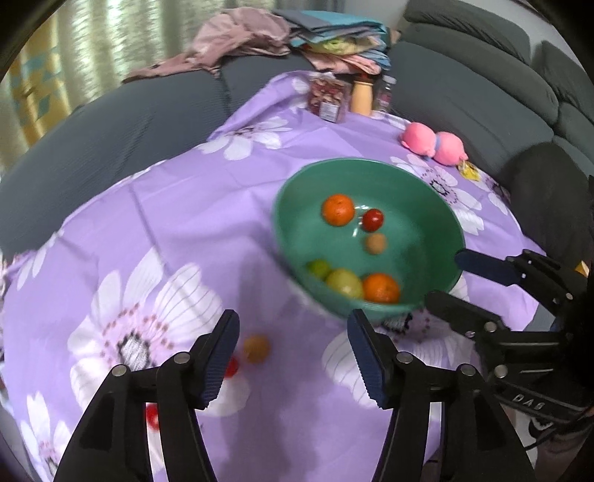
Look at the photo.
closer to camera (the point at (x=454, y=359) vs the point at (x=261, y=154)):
The point at (x=454, y=359).
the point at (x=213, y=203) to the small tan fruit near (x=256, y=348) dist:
21.8 cm.
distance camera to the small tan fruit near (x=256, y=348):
19.1 cm.
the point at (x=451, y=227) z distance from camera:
21.3 cm.
